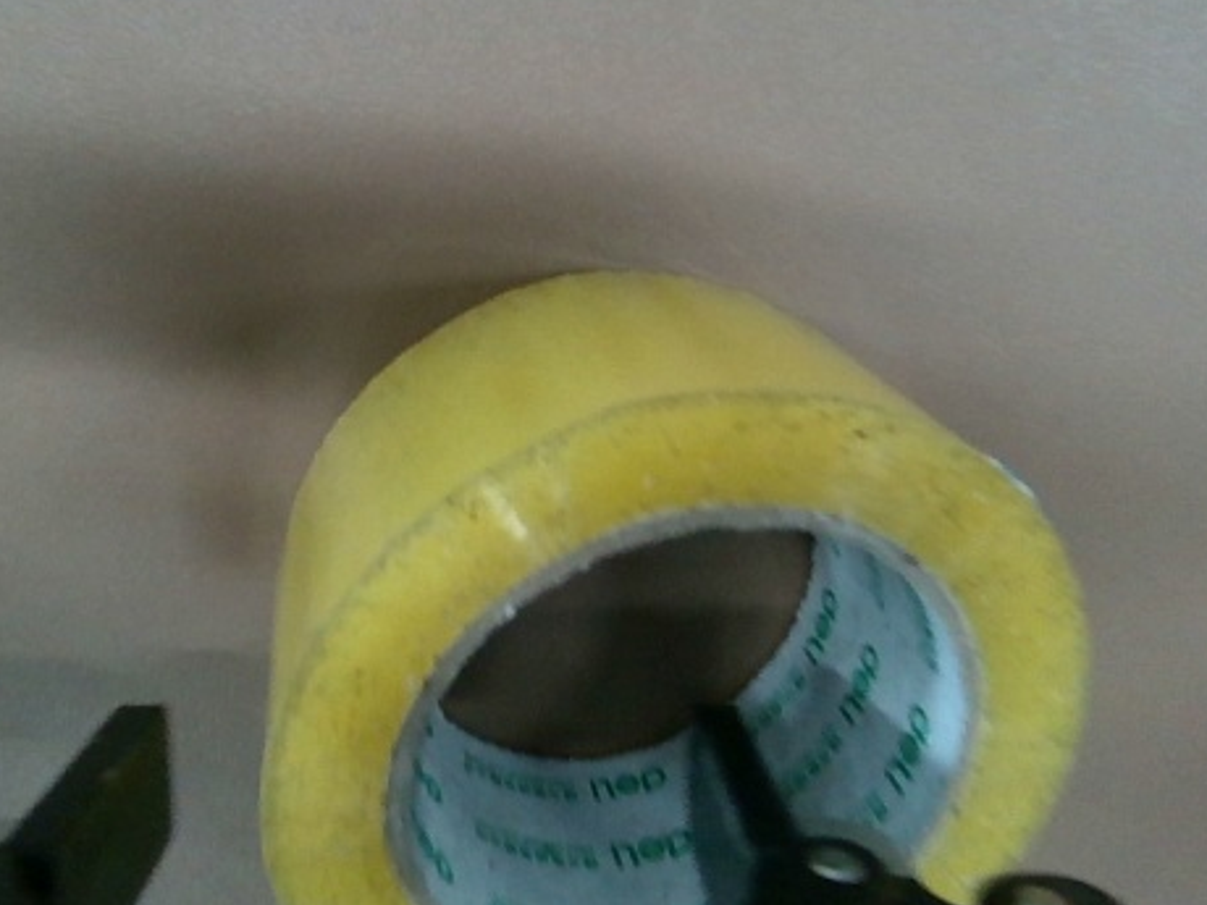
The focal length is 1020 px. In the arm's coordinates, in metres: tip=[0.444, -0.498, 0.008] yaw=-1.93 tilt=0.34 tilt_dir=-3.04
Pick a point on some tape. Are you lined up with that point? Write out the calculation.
Tape: pixel (599, 423)
Spot straight below the gripper: (430, 739)
Error right in the picture: about 0.019 m
Error up in the picture: about 0.070 m
Picture right, in the arm's axes = (cos(yaw), sin(yaw)) = (cos(-1.93), sin(-1.93)) = (-0.352, -0.936)
Picture up, in the arm's axes = (-sin(yaw), cos(yaw)) = (0.936, -0.352)
Move = error right * picture right + error up * picture up = 0.019 * (-0.352, -0.936) + 0.070 * (0.936, -0.352) = (0.059, -0.042) m
Goal = tip + move = (0.444, -0.498) + (0.059, -0.042) = (0.503, -0.540) m
Distance to move = sqrt(0.059^2 + (-0.042)^2) = 0.072 m
Lined up (within 0.02 m)? 0.072 >= 0.02, so no
